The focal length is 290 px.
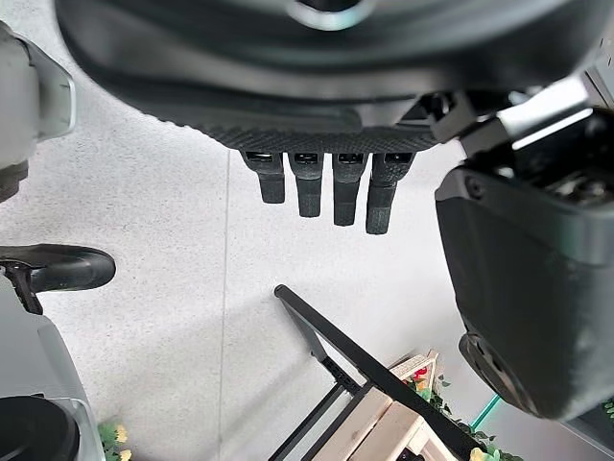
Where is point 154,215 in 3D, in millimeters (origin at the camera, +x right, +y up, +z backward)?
(-265, 37, -462)

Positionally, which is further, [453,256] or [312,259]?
[312,259]

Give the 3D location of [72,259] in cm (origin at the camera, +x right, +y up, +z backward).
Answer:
(-34.1, -2.8, -39.8)

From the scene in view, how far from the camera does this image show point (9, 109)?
0.424 feet

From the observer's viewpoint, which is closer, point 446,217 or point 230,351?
point 446,217

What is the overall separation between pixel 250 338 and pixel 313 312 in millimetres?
173

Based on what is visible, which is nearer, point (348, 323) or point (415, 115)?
point (415, 115)

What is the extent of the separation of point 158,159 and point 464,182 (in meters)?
0.48

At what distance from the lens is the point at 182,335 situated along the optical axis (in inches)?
21.76

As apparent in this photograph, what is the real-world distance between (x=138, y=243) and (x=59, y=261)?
0.10 meters

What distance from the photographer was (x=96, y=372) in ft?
1.57

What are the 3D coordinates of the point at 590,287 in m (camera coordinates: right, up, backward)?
(0.046, -0.008, -0.050)

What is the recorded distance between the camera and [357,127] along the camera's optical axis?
0.06 metres

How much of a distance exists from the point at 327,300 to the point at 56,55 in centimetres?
66.3

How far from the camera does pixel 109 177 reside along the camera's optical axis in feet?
1.36

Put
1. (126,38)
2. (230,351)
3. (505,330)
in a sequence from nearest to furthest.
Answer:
(126,38)
(505,330)
(230,351)

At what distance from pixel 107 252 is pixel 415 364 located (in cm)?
116.7

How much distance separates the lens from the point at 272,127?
6.3cm

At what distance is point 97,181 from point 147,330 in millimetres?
260

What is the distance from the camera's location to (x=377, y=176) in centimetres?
14.2

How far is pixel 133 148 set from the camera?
1.380ft

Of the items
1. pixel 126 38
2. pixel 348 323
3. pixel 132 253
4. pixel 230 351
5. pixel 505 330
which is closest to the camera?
pixel 126 38

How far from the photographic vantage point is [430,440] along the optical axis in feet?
1.18
